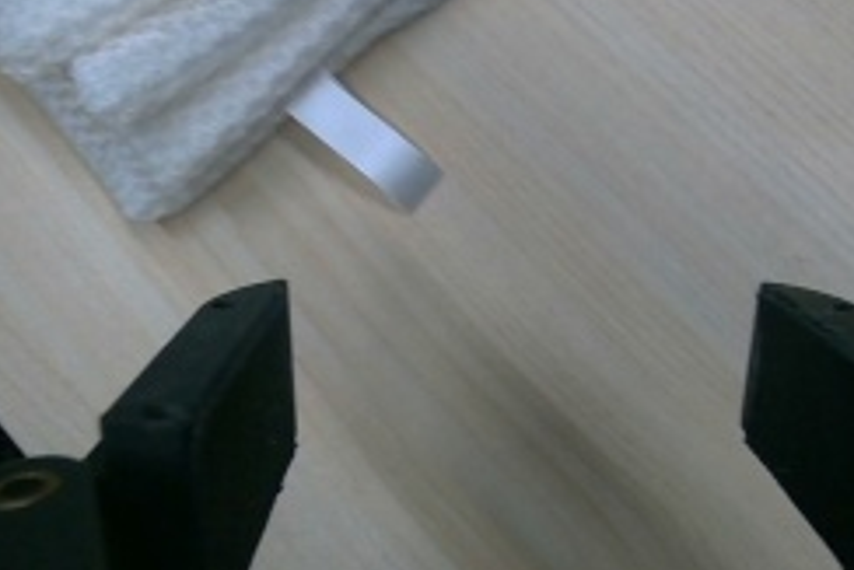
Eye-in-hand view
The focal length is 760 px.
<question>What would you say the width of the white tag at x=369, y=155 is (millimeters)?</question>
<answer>Something like 11 mm.</answer>
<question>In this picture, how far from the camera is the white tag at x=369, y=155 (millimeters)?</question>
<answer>Its depth is about 145 mm.</answer>
